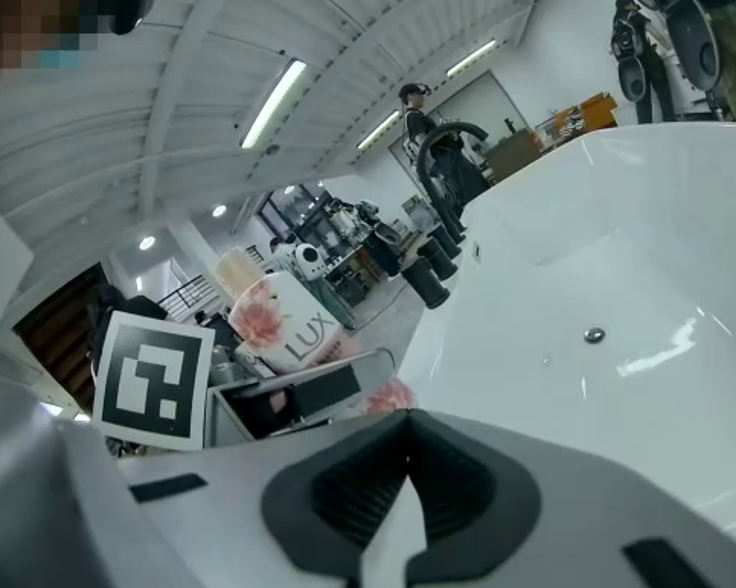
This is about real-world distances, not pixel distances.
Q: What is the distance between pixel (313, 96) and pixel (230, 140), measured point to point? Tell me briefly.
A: Roughly 135 cm in a straight line.
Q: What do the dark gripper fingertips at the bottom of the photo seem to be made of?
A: Black rubber or soft plastic
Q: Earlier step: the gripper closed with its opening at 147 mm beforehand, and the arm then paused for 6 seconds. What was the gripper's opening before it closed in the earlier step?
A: The gripper's opening was 147 mm before it closed.
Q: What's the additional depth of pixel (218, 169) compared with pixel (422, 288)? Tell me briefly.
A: It's 256 cm farther away.
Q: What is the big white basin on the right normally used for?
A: It is normally used for holding water for bathing or washing.
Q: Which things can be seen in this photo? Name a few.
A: Gripper, white basin, LUX container, square marker, people, ceiling lights
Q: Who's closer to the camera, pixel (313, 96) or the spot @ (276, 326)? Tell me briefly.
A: the spot @ (276, 326)
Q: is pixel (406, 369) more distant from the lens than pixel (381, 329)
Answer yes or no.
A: No
